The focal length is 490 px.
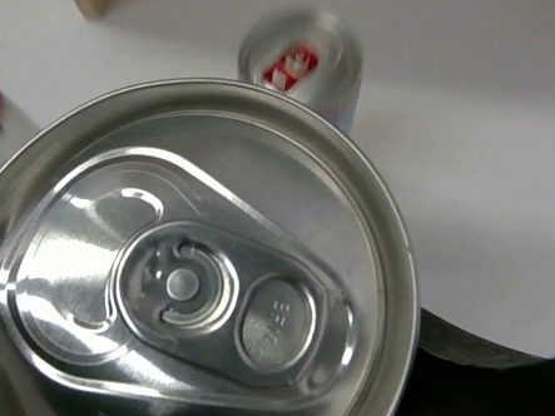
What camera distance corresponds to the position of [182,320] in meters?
0.078

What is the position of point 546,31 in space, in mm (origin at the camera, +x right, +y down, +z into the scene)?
(190, -125, 358)

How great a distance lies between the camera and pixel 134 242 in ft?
0.267

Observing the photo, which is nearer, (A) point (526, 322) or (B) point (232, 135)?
(B) point (232, 135)

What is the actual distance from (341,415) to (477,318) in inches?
9.52

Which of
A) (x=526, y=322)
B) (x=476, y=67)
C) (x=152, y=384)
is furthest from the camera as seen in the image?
(x=476, y=67)

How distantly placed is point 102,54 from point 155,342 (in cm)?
34.0

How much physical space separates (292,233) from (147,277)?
2.5cm

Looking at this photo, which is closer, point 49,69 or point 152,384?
point 152,384

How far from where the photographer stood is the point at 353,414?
8.1 centimetres

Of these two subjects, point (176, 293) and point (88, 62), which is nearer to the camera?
point (176, 293)

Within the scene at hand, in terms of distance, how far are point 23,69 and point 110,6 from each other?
0.085 m

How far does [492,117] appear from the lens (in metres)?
0.337

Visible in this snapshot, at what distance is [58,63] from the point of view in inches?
14.32

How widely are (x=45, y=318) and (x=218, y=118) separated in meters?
0.045

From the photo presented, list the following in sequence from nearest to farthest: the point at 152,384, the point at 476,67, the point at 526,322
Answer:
1. the point at 152,384
2. the point at 526,322
3. the point at 476,67

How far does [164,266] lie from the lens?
81 millimetres

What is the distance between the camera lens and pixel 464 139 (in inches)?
13.07

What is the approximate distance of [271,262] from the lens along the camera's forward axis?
81 mm

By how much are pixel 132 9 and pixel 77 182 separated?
340 millimetres

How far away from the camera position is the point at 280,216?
0.276 ft

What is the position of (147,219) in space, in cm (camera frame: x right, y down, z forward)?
(-2.2, 0.2, 8.2)

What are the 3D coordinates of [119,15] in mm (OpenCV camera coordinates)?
(-125, -152, 376)
